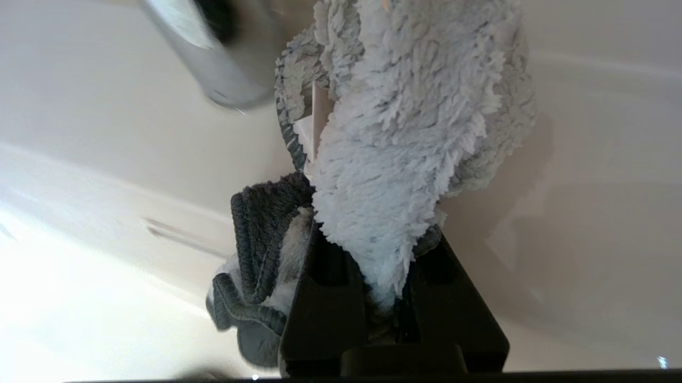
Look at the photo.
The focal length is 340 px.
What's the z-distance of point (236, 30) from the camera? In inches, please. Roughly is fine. 4 inches
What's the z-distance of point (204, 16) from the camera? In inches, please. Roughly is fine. 4 inches
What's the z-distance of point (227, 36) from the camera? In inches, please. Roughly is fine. 4 inches
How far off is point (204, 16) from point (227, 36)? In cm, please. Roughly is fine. 1 centimetre
